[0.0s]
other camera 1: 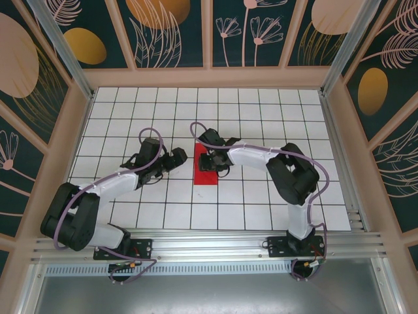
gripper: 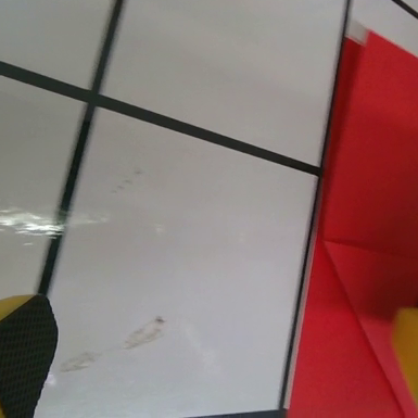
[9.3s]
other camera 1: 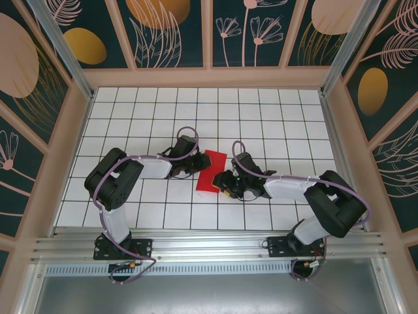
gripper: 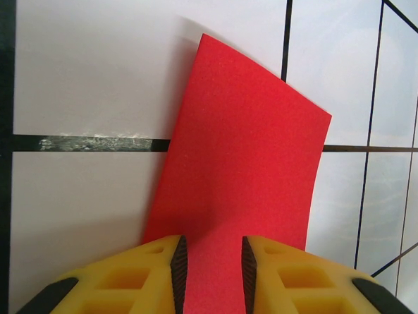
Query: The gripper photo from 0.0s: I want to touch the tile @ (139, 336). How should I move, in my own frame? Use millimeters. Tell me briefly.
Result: Move 38 mm left, 42 mm down and 31 mm forward.
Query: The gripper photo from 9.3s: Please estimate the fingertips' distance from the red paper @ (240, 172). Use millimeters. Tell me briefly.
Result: About 31 mm.
